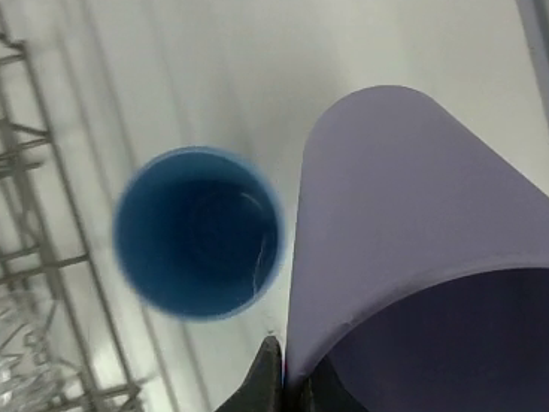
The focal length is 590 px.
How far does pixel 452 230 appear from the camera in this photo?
4.26 inches

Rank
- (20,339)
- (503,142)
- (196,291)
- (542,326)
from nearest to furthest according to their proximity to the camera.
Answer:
(542,326), (196,291), (20,339), (503,142)

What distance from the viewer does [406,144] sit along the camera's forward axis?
15.9 cm

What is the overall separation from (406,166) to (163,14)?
1.054 ft

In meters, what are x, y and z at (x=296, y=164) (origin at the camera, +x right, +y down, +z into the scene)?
(0.016, -0.028, 0.417)

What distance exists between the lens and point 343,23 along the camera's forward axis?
0.417 meters

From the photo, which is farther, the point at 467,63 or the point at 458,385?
the point at 467,63

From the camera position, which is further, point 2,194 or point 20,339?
point 2,194

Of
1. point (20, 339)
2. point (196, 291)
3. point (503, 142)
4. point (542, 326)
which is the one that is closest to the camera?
point (542, 326)

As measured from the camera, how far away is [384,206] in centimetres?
12.8

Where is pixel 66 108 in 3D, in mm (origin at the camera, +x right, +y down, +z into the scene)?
(-145, -67, 422)

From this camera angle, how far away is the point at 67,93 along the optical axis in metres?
0.422

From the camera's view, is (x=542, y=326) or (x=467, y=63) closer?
(x=542, y=326)

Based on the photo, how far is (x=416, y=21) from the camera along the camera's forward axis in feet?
1.362

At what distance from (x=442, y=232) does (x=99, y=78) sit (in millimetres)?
361

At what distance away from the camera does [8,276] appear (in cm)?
42.1

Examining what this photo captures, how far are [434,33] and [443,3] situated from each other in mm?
21

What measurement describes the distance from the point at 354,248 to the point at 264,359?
0.030 m

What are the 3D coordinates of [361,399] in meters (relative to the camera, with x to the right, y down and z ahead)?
(0.024, 0.053, 0.156)

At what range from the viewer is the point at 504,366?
16.1cm

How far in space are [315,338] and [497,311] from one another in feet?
0.298

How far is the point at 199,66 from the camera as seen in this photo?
419 millimetres

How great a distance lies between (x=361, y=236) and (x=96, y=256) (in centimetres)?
33.4
